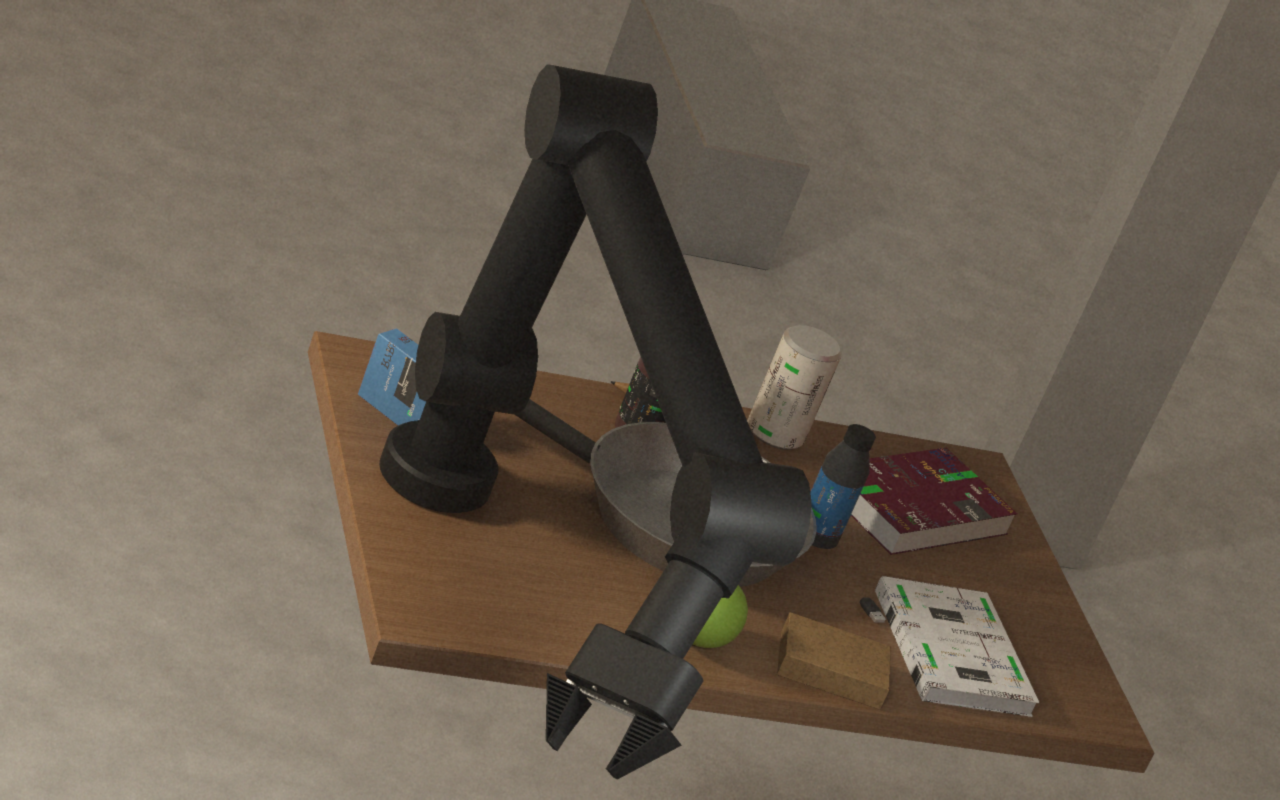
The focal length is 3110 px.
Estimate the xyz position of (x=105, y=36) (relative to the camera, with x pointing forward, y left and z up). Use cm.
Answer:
(510.0, 87.7, 59.6)

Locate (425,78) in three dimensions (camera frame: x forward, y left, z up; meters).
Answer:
(5.366, 0.370, 0.555)

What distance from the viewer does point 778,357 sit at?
3.290m

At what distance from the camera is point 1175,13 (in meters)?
6.909

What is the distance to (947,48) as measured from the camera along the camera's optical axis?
628.4cm

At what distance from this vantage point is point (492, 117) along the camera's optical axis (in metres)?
5.325

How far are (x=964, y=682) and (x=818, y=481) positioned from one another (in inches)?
10.68

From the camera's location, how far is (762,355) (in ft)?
16.170

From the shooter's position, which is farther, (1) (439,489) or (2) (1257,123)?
(2) (1257,123)

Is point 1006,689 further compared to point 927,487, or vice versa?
point 927,487

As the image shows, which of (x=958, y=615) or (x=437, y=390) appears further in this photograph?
(x=958, y=615)

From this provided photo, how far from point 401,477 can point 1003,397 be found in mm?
2245

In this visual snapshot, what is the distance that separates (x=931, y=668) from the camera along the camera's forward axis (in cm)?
302.7

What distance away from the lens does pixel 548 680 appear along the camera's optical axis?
262.8 centimetres

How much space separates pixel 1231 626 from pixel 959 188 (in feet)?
4.249

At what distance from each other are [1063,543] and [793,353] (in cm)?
148.2

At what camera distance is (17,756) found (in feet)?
11.595
